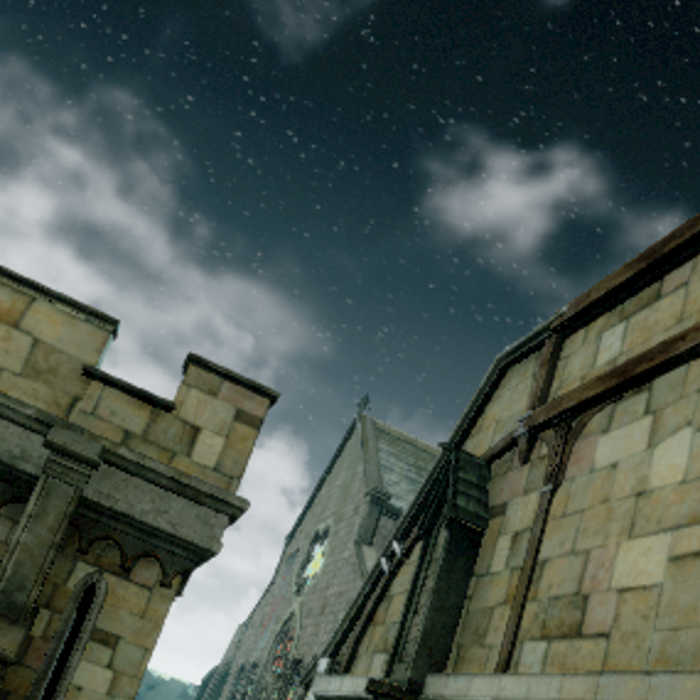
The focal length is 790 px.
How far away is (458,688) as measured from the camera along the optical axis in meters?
10.1

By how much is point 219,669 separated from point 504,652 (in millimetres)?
37432

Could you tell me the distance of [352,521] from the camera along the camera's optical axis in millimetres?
34176

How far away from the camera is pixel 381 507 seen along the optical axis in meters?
33.2

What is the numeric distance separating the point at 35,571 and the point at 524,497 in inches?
276

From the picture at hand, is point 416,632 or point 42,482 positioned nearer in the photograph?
point 42,482

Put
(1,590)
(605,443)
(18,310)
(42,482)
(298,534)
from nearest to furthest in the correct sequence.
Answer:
1. (1,590)
2. (42,482)
3. (18,310)
4. (605,443)
5. (298,534)

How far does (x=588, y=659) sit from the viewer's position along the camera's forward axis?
8661 mm

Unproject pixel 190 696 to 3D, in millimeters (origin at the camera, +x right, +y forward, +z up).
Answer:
(-12935, 59981, -28522)

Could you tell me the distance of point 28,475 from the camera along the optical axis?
8463 millimetres

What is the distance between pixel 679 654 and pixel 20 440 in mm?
7169

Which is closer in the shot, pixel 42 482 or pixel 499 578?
pixel 42 482

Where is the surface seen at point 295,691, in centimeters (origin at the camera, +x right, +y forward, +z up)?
(-205, 2991, -1374)

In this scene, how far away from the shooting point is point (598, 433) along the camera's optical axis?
10.9 meters

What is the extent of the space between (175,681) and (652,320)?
5905 cm

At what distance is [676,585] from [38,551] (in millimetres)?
6664

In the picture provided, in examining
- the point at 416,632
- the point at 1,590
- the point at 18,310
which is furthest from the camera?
the point at 416,632

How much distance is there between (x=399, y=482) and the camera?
122 ft

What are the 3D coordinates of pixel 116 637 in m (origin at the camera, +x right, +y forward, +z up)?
(-2.65, 8.32, -3.27)

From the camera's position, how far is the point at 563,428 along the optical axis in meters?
11.6

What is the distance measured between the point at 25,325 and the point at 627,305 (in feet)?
26.5

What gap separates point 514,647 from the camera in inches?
392

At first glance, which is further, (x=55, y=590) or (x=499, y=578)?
(x=499, y=578)
